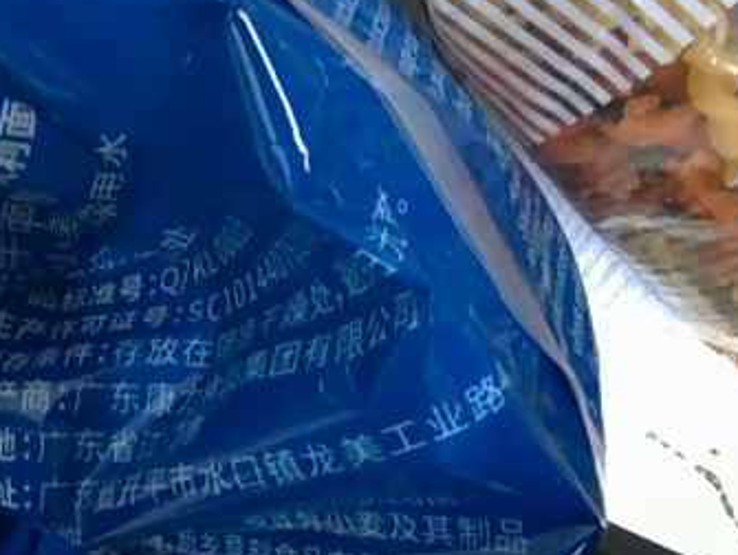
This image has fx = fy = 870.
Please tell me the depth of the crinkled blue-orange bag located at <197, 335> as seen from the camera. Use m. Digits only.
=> 0.086
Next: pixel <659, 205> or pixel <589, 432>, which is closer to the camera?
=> pixel <589, 432>
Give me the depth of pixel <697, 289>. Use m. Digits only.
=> 0.149
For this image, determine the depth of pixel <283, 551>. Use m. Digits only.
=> 0.085
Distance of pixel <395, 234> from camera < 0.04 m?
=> no
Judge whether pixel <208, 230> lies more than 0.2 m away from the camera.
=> no
